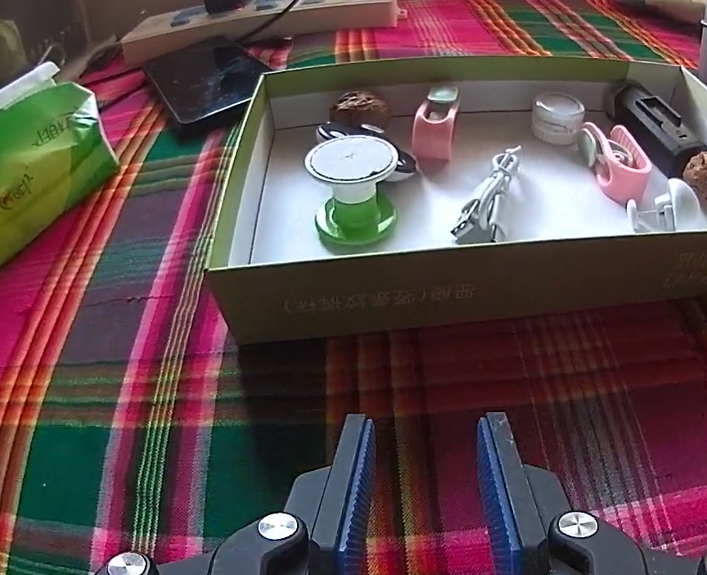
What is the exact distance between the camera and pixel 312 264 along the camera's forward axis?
5.60 inches

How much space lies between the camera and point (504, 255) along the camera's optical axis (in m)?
0.141

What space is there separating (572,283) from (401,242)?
7.0cm

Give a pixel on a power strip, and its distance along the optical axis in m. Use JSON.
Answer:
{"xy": [262, 15], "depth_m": 0.378}

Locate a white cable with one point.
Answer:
(491,195)

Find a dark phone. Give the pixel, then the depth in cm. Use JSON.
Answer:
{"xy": [204, 80], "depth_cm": 31.7}

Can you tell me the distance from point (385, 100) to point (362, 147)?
8.1 cm

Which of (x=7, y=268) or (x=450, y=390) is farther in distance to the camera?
(x=7, y=268)

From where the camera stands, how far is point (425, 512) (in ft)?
0.412

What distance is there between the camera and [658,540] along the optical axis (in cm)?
10.7

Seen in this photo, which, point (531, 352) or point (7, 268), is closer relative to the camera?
point (531, 352)

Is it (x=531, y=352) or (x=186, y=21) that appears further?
(x=186, y=21)

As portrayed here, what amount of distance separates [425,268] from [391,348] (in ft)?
0.106

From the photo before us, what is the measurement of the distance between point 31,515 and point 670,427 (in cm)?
21.1

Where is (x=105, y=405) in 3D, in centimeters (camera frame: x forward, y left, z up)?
(16.0, 8.9, -4.0)

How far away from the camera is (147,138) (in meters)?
0.289

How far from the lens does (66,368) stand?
6.84 inches

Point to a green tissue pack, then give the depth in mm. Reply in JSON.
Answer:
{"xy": [0, 178], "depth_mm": 215}

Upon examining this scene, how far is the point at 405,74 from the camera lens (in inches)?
9.60

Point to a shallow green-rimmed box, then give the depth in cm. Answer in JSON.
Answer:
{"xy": [491, 289], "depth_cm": 15.2}

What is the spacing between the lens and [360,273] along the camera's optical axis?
0.477 ft

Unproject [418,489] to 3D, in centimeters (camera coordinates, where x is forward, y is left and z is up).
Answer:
(13.0, -1.7, -5.5)
